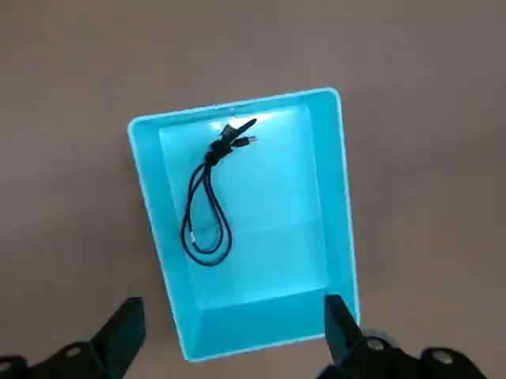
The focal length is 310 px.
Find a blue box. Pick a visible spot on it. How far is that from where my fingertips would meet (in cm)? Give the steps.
Where the fingertips would meet: at (237, 298), depth: about 15.6 cm
Blue box: at (337, 198), depth: about 41.1 cm
Forward = object depth - fingertip depth = 41.1 - 15.6 = 25.5 cm
Right of the fingertips: about 12.0 cm
Down from the fingertips: about -4.4 cm
Distance = sqrt(forward^2 + right^2 + down^2) = sqrt(25.5^2 + 12.0^2 + (-4.4)^2) = 28.5 cm
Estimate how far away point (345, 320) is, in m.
0.113
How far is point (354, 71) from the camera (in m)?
0.446
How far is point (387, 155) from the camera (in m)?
0.476
